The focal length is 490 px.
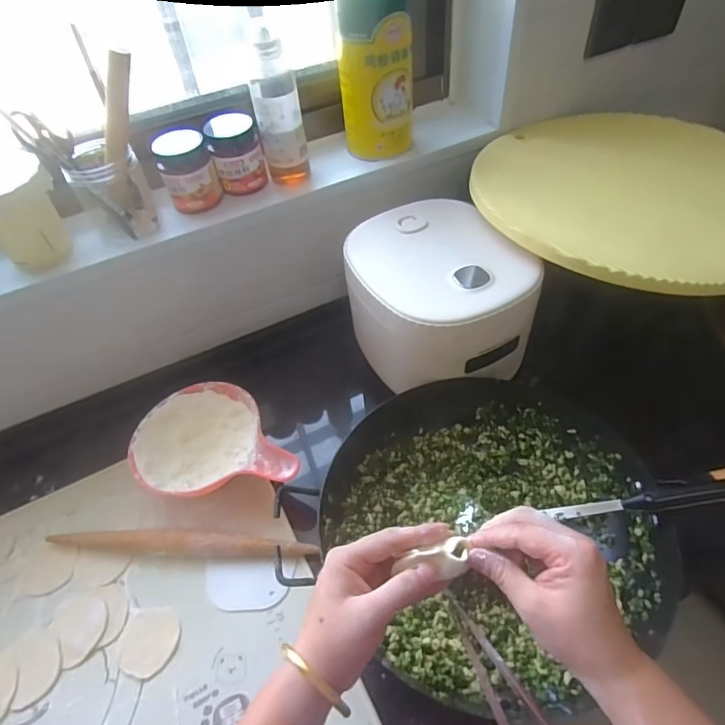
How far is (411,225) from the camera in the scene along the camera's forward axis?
2.104ft

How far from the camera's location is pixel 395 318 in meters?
0.552

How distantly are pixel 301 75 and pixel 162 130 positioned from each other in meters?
0.230

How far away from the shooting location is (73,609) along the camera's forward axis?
545 millimetres

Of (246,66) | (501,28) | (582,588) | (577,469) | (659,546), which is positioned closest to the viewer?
(582,588)

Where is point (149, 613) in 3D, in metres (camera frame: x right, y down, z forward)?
(-0.235, 0.277, 0.538)

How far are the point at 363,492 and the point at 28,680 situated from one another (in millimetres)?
395

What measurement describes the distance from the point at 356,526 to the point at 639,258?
47.8cm

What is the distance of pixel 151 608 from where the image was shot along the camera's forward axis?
0.541 m

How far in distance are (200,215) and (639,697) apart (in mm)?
677

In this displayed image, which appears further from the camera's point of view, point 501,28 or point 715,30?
point 715,30

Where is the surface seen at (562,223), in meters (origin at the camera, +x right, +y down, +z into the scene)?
(0.275, -0.190, 0.670)

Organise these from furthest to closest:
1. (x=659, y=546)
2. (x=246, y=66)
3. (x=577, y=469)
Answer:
(x=246, y=66), (x=577, y=469), (x=659, y=546)

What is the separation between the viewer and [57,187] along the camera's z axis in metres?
0.590

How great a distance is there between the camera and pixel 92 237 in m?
0.636

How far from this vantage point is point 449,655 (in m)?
0.449

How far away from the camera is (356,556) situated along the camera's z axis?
1.070 feet

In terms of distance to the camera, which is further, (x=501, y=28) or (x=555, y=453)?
(x=501, y=28)

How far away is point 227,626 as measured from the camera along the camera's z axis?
0.521 meters

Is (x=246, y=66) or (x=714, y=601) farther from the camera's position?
(x=714, y=601)

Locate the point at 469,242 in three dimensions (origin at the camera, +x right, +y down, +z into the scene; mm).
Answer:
(133, -149, 606)

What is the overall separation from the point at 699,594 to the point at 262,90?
1.311 meters

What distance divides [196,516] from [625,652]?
0.475m
